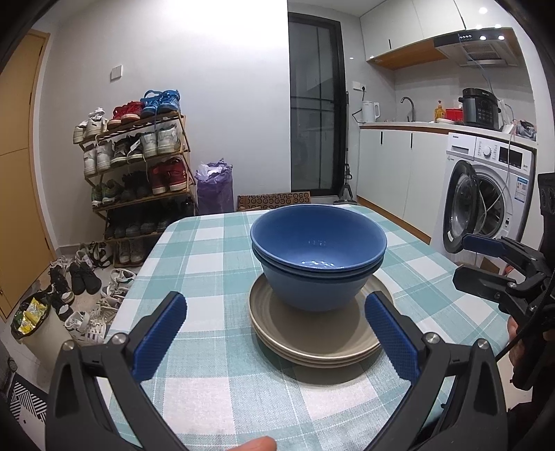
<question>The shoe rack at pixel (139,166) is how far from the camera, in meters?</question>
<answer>I'd estimate 1.056 m.</answer>
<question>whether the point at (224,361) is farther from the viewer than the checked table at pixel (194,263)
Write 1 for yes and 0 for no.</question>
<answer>0</answer>
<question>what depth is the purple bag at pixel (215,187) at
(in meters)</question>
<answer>Somewhere near 1.015 m.</answer>
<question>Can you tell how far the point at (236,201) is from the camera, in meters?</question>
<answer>Maybe 1.375 m.</answer>
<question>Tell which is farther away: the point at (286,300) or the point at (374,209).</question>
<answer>The point at (374,209) is the more distant one.</answer>
